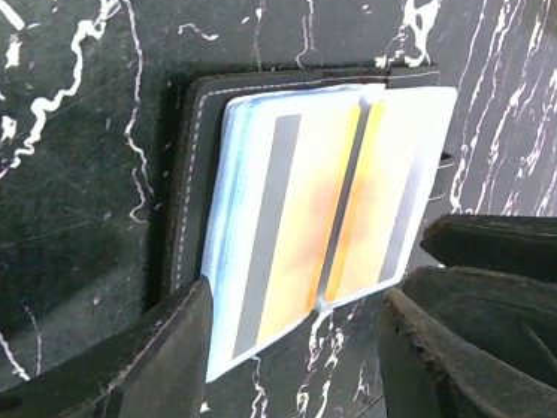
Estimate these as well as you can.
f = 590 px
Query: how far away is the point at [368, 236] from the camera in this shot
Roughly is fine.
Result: 24 centimeters.
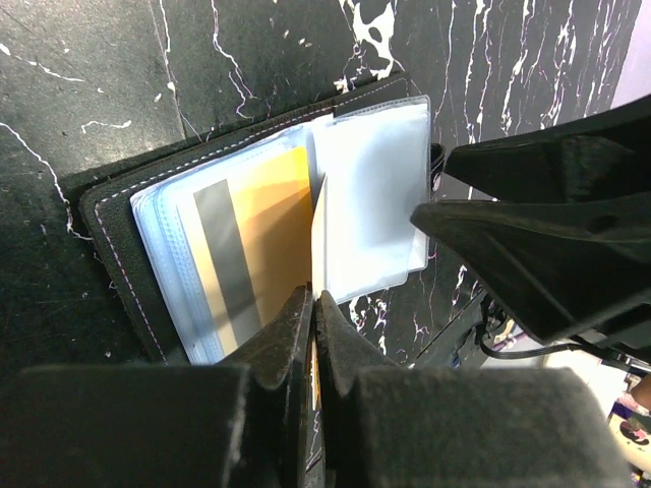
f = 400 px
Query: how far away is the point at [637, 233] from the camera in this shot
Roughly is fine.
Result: 12 centimeters.
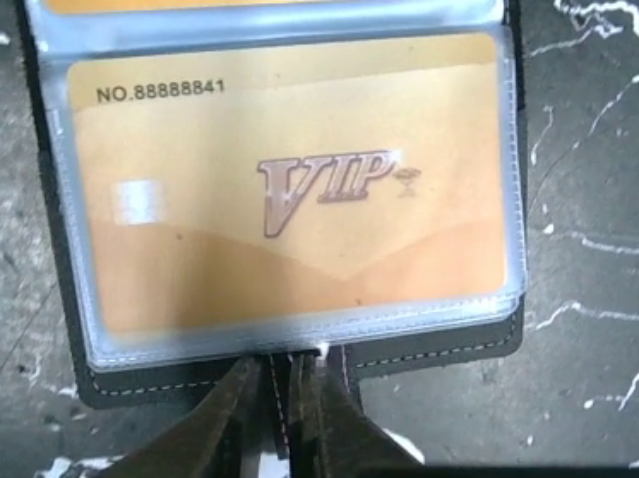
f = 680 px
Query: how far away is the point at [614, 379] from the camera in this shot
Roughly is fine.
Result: 17 centimeters.
